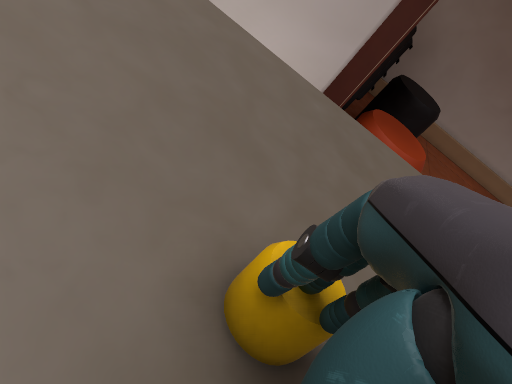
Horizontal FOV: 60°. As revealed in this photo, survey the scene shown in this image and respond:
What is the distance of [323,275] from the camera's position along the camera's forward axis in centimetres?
16.3

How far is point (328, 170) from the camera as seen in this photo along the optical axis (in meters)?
0.404

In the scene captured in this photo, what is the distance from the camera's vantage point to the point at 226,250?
0.260 meters

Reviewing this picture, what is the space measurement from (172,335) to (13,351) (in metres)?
0.066

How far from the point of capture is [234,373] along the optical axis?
8.23 inches

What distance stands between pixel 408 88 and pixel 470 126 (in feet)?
3.937

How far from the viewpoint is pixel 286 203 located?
1.079 ft

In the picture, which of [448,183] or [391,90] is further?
[391,90]

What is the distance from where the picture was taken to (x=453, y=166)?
3.381 metres

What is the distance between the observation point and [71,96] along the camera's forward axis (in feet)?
0.883

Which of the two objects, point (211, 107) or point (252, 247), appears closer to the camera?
point (252, 247)

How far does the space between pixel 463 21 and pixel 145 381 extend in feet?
11.013

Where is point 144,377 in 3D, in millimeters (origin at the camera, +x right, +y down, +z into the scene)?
(-46, 76, 183)

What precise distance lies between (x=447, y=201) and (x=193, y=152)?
0.225m

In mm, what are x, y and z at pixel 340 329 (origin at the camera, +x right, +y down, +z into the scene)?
(17, 28, 89)

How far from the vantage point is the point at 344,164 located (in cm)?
43.2

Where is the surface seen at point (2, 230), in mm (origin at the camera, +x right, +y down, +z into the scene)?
(-108, 16, 189)

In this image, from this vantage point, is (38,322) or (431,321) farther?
(38,322)

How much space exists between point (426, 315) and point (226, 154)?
25.7cm

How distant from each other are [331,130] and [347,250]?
33.8 cm

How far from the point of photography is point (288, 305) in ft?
0.659

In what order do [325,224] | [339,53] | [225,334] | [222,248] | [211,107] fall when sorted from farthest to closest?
[339,53] → [211,107] → [222,248] → [225,334] → [325,224]

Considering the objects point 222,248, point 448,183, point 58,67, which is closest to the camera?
point 448,183
